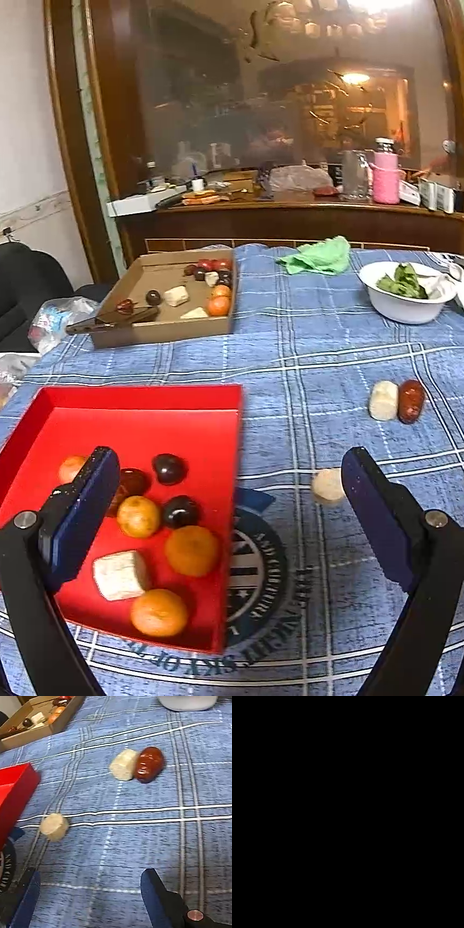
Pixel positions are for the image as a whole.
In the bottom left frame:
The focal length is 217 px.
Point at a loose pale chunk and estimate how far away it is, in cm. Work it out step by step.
Location: (54, 826)
Opposite edges: (46, 836), (63, 816)
Span in the image = √((63 − 46)² + (836 − 816)²) = 26 px
True span ≈ 2.8 cm
Distance = focal length × true span / span in the image = 217 × 2.8 / 26 = 23.4 cm
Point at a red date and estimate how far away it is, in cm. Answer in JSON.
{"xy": [149, 764], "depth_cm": 22.8}
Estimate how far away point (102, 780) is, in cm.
26.8
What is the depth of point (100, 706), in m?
0.474
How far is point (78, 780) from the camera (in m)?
0.292
